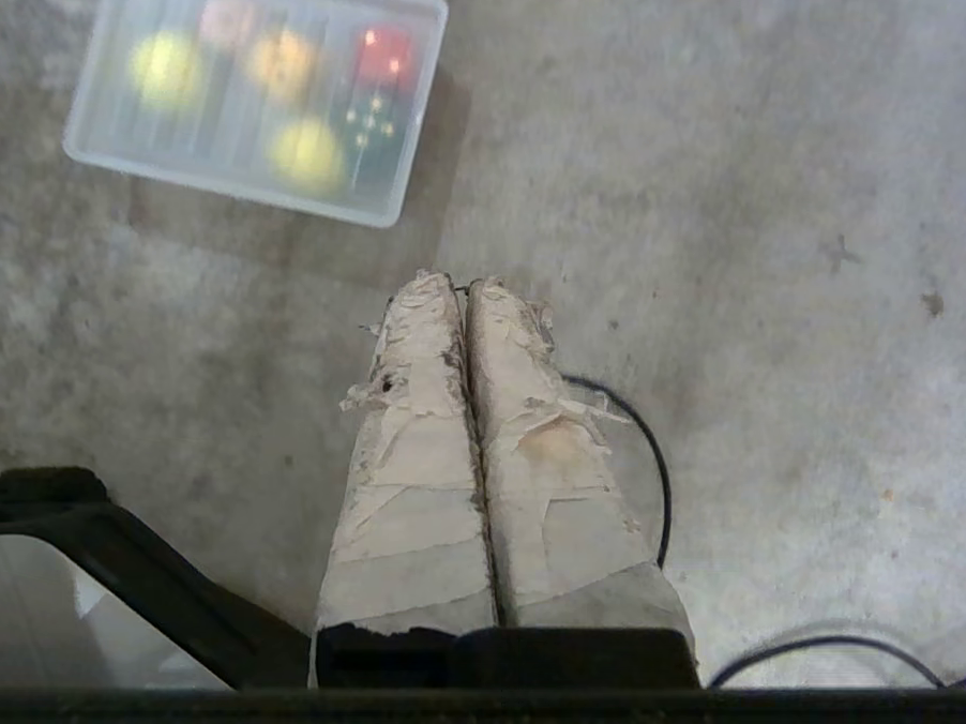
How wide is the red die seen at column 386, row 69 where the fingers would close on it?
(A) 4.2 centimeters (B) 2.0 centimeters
A
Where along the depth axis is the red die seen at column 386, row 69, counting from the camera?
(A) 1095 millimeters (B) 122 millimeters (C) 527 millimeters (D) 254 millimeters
C
